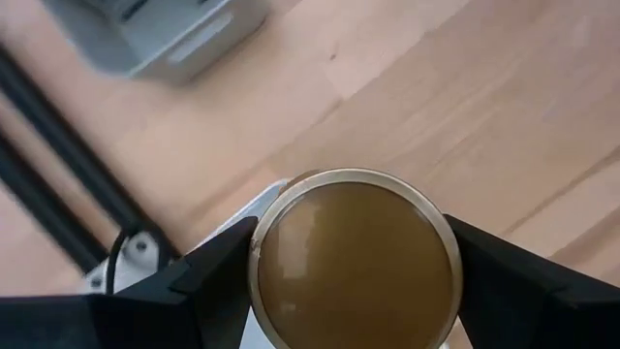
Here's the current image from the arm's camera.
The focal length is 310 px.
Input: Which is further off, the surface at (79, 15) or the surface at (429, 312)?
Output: Of the surface at (79, 15) and the surface at (429, 312), the camera is farther from the surface at (79, 15).
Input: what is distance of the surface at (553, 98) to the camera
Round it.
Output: The surface at (553, 98) is at a depth of 28 centimeters.
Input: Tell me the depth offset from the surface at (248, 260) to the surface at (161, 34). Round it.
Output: In this image, the surface at (161, 34) is behind the surface at (248, 260) by roughly 18 centimeters.
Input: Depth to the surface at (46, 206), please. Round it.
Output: The surface at (46, 206) sits 27 centimeters from the camera.
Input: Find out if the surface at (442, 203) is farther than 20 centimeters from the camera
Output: Yes
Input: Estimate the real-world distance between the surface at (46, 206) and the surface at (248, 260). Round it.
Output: The vector from the surface at (46, 206) to the surface at (248, 260) has a length of 28 centimeters.
